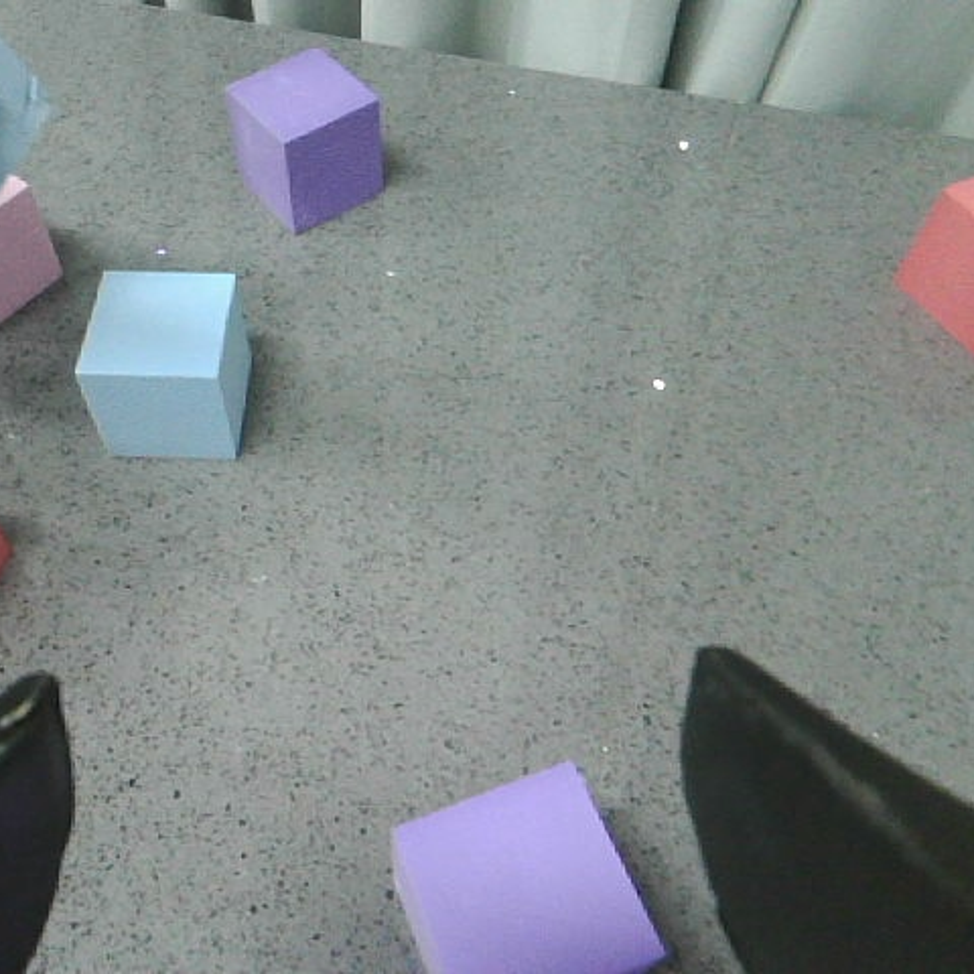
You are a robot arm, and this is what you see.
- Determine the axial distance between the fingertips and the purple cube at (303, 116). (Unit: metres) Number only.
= 0.439
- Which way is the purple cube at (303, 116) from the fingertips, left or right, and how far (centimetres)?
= left 3.9
